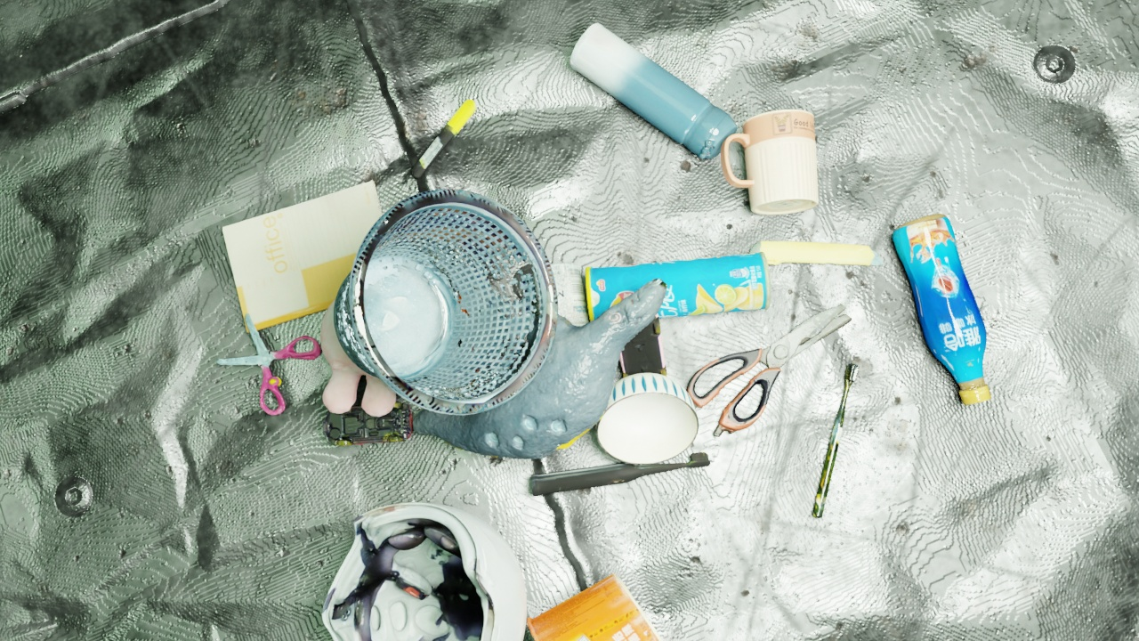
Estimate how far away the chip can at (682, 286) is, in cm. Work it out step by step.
Edge pixels: (586, 295), (766, 281)
Actual span across the line of sight ≈ 21.4 cm
Apparent span = √((766 - 586)² + (295 - 281)²) = 181 px
Focal length ≈ 820 px
Distance from the camera = focal length · actual span / apparent span = 820 · 21.4 / 181 = 97.0 cm
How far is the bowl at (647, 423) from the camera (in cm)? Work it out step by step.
Edge pixels: (597, 425), (698, 425)
Actual span across the line of sight ≈ 11.7 cm
Apparent span = 698 - 597 = 101 px
Distance from the camera = focal length · actual span / apparent span = 820 · 11.7 / 101 = 95.0 cm
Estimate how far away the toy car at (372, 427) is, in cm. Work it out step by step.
Edge pixels: (324, 427), (412, 421)
Actual span across the line of sight ≈ 10.8 cm
Apparent span = √((412 - 324)² + (427 - 421)²) = 88 px
Distance from the camera = focal length · actual span / apparent span = 820 · 10.8 / 88 = 100.6 cm
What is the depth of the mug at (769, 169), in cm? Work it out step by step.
Edge pixels: (769, 111), (769, 215)
Actual span across the line of sight ≈ 12.2 cm
Apparent span = 215 - 111 = 104 px
Distance from the camera = focal length · actual span / apparent span = 820 · 12.2 / 104 = 96.2 cm
